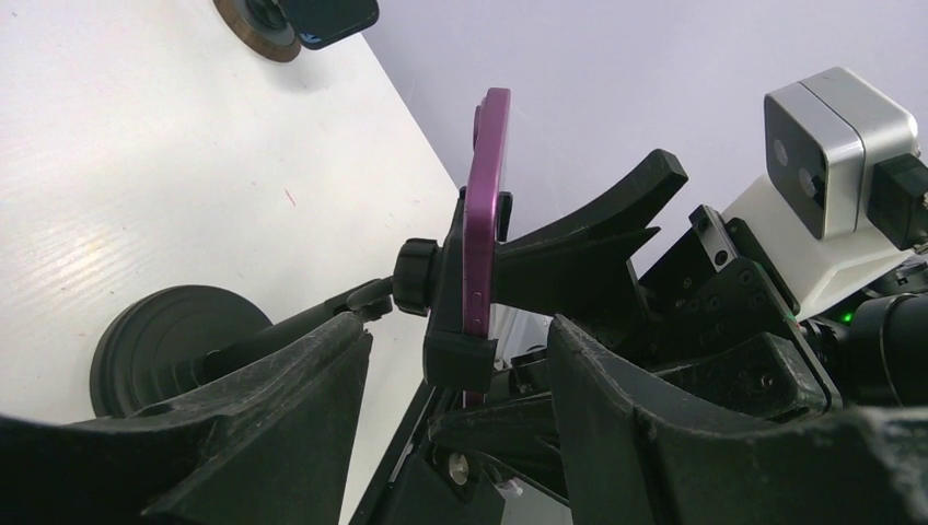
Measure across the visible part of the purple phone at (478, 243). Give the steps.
True size ≈ 7.6 cm
Edges: (470, 334), (493, 89)
Size in the image = √((493 − 470)² + (334 − 89)²) = 246 px
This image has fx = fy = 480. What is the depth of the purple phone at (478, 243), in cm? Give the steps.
Depth = focal length × true size ÷ size in the image = 480 × 7.6 ÷ 246 = 14.8 cm
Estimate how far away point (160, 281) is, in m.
0.29
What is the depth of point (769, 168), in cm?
17.6
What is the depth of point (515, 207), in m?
0.72
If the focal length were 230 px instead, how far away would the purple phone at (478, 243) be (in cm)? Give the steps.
Depth = focal length × true size ÷ size in the image = 230 × 7.6 ÷ 246 = 7.1 cm
